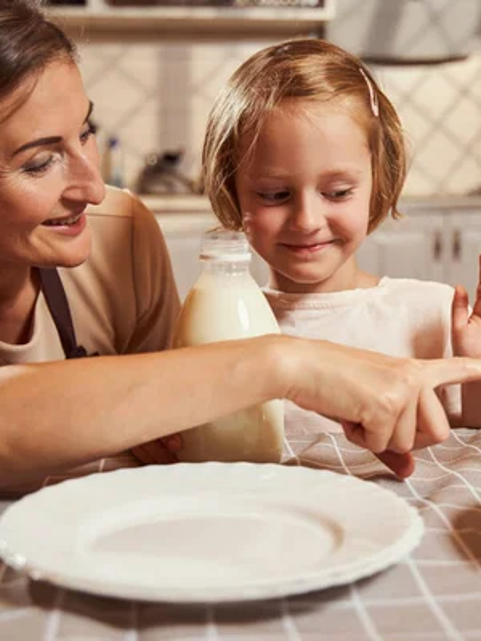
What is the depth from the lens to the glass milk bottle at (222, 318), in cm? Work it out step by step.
Opposite edges: (221, 228), (233, 461)
Physical span parallel to the image plane ≈ 23.1 cm
Span in pixels = sqrt((233 - 221)^2 + (461 - 228)^2) = 233 px
Focal length ≈ 950 px
Distance from the camera = focal length * physical span / span in pixels = 950 * 23.1 / 233 = 94.2 cm
